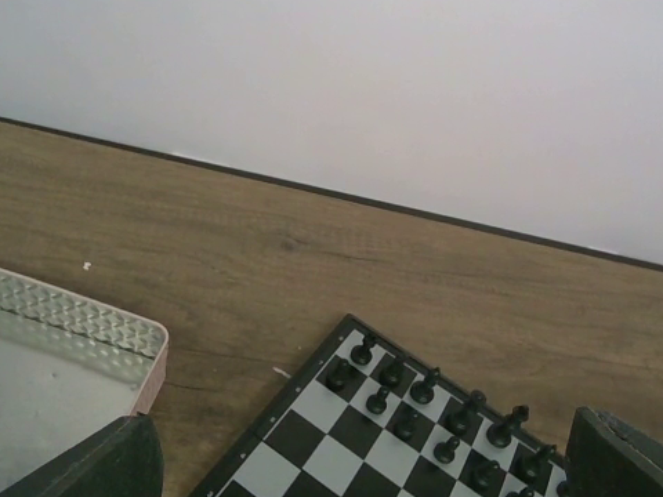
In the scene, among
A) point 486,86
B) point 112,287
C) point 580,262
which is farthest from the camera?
point 580,262

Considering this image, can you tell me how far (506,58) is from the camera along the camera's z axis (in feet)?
1.756

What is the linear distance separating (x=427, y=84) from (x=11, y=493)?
545 millimetres

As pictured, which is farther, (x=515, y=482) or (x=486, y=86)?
(x=486, y=86)

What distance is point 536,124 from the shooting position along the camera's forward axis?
58.7 cm

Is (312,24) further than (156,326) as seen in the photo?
Yes

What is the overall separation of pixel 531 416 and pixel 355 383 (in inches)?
6.58

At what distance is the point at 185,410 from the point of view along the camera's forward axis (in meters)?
0.386

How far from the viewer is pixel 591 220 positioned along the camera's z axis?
685 millimetres

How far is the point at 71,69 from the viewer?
21.37 inches

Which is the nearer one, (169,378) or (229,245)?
(169,378)

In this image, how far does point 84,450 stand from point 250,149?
0.551 metres

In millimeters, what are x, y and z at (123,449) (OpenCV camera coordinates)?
(-31, 30, 83)

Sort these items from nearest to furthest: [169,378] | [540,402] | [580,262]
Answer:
[169,378] → [540,402] → [580,262]

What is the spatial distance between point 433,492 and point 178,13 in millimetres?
461

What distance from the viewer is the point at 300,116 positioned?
581 millimetres

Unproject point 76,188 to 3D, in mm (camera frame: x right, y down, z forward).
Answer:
(-236, -56, 512)

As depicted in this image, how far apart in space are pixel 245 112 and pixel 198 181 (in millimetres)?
88

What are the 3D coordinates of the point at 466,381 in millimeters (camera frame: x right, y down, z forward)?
(119, 118, 471)

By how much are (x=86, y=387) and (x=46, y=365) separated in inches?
1.27

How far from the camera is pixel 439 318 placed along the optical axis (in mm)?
520

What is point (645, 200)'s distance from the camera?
0.662 metres

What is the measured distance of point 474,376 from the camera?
18.85 inches
